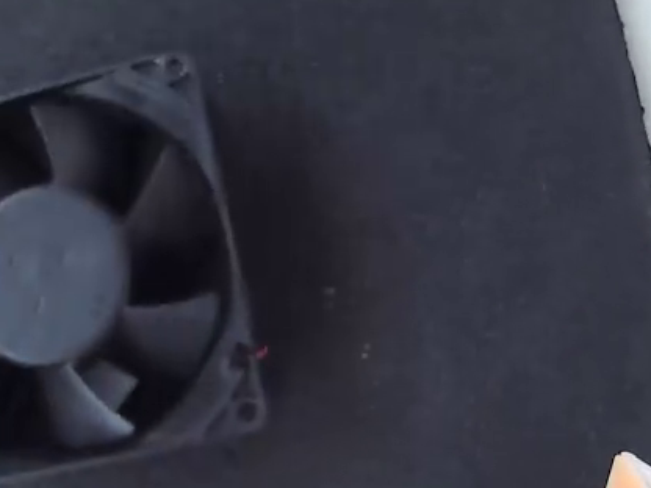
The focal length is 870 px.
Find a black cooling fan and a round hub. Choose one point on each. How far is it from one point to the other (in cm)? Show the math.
Black cooling fan: at (60, 297), depth ≈ 20.3 cm
Round hub: at (46, 257), depth ≈ 20.2 cm
Difference in the image plane ≈ 1.1 cm
Depth difference = 20.3 − 20.2 = 0.1 cm
Distance = √(difference in the image plane² + depth difference²) = √(1.1² + 0.1²) = 1.1 cm
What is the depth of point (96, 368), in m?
0.208
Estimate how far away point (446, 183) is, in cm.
23.5
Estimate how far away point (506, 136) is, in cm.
23.6
